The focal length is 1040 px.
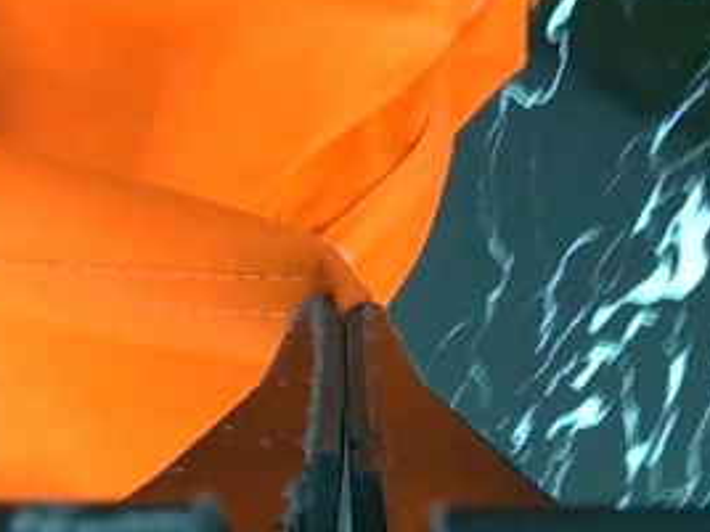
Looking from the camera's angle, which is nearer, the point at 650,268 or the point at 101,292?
the point at 101,292

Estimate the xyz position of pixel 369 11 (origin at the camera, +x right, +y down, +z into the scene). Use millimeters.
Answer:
(3, -58, 233)

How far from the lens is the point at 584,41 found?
0.294 metres

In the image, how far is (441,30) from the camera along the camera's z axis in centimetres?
24.1

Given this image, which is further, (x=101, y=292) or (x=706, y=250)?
(x=706, y=250)

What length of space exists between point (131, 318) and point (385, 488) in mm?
114

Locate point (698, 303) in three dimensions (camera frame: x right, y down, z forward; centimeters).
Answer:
(11.7, 1.2, 35.6)

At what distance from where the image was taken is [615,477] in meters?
0.366

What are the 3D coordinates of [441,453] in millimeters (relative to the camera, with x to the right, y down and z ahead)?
(7, 16, 91)

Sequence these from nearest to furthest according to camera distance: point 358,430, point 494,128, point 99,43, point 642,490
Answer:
point 358,430, point 99,43, point 494,128, point 642,490

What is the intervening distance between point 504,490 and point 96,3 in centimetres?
16.5

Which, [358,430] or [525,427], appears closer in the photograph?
[358,430]

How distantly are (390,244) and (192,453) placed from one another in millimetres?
180

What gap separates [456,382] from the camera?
1.035 ft

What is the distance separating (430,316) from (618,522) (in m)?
0.267

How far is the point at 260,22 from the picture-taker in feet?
0.749

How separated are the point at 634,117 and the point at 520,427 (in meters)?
0.104

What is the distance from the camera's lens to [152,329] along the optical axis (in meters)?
0.189

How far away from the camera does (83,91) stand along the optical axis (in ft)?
0.725

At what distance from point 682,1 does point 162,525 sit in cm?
30.4

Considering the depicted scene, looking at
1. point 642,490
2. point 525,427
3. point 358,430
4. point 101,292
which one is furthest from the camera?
point 642,490

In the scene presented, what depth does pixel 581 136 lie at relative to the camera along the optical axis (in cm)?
30.5

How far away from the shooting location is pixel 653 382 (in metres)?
0.359
